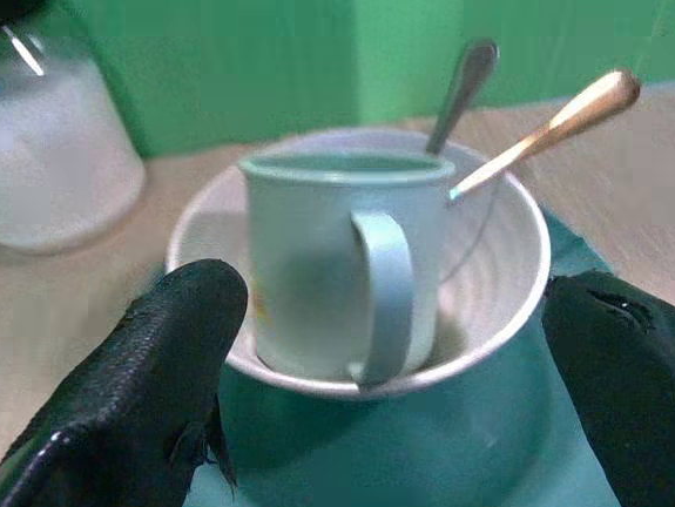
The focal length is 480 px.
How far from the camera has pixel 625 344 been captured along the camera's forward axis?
7.2cm

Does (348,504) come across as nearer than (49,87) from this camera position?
Yes

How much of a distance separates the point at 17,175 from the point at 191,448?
0.825 feet

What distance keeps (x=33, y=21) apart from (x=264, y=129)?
154 millimetres

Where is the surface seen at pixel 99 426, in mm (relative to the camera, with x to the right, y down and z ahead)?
(-28, 21, 58)

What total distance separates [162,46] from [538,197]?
0.860 feet

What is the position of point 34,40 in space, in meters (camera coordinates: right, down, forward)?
(-0.156, -0.110, 0.248)

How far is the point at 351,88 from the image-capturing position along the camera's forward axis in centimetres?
34.6

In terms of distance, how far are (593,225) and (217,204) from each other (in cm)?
22.3

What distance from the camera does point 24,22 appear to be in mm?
236

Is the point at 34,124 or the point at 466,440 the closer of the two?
the point at 466,440

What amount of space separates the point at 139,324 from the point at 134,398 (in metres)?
0.014

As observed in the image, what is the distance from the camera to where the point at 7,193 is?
0.266m

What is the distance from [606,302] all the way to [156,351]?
0.240ft

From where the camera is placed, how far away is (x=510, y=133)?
0.363 meters

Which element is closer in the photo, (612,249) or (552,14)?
(612,249)

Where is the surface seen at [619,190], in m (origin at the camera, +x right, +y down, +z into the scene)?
(0.188, -0.042, 0.311)

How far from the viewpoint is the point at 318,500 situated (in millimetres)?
189

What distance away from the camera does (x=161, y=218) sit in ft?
1.059

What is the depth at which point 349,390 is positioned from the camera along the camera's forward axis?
15.9 cm

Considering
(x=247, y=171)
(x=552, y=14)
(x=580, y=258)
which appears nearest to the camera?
(x=247, y=171)

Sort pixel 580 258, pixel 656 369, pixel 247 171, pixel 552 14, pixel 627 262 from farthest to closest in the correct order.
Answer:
pixel 552 14, pixel 627 262, pixel 580 258, pixel 247 171, pixel 656 369

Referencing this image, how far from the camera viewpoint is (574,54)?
14.07 inches
